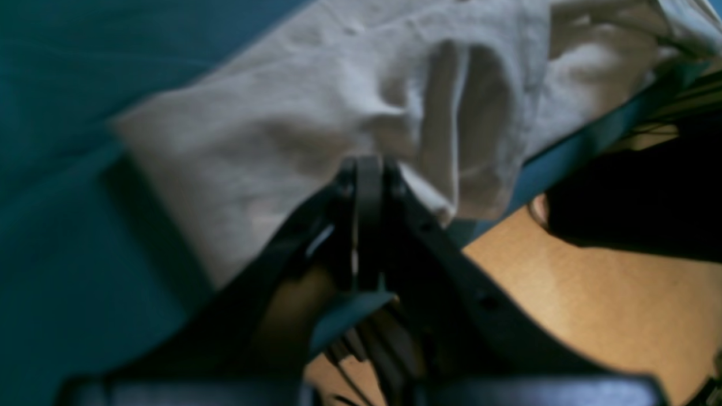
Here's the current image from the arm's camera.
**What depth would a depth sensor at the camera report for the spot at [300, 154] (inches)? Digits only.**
7.4

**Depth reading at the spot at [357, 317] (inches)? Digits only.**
7.9

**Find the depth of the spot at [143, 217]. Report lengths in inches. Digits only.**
6.9

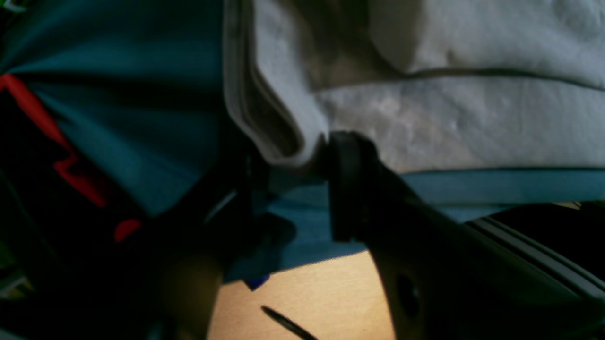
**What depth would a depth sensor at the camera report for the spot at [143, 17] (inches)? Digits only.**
3.5

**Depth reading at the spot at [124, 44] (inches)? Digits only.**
3.5

